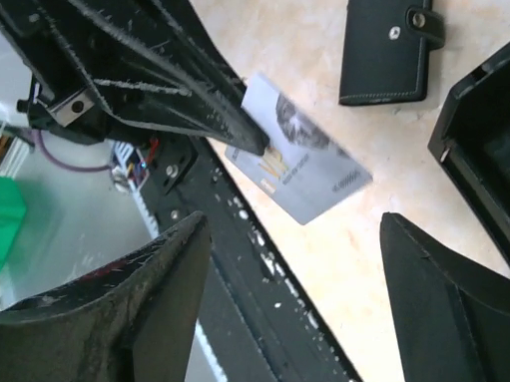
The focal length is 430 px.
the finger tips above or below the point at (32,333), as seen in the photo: above
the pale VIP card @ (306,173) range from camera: 16.9 cm
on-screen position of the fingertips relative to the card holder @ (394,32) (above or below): below
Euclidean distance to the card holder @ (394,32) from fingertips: 23.4 cm
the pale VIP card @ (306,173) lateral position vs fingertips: 0.3 cm to the right
